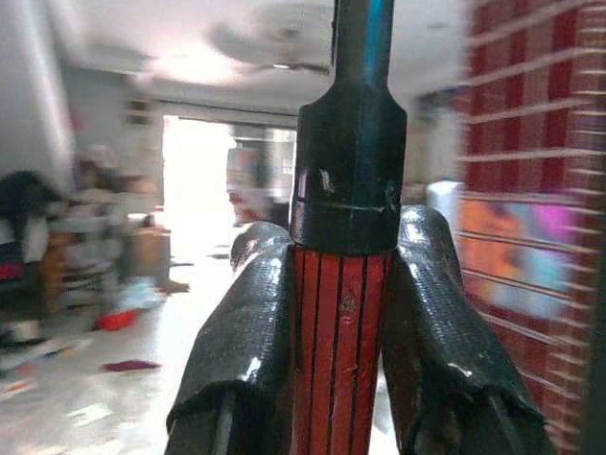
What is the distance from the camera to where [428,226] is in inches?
3.41

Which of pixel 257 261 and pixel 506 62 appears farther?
pixel 506 62

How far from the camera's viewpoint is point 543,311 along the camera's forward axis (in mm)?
446

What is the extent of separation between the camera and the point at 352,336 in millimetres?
79

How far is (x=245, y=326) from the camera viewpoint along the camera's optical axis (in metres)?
0.060

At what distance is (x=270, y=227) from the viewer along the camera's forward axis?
8.9 centimetres

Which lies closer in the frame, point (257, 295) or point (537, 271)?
point (257, 295)

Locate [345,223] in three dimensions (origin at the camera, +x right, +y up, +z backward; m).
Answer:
(0.008, 0.001, -0.073)

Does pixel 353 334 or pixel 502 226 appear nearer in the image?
pixel 353 334

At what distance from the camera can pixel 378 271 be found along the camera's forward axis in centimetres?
7.7

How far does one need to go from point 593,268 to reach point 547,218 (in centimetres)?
6.9

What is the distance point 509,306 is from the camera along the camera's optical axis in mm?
478

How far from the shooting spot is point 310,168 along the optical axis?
0.240 ft

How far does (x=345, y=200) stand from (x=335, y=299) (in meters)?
0.020

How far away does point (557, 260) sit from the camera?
17.22 inches

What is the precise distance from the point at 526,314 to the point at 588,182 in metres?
0.162

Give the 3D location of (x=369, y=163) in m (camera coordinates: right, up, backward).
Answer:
(0.012, 0.012, -0.071)

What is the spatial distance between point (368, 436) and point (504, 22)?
1.887 ft

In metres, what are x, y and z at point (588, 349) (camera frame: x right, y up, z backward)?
(0.314, -0.135, -0.427)
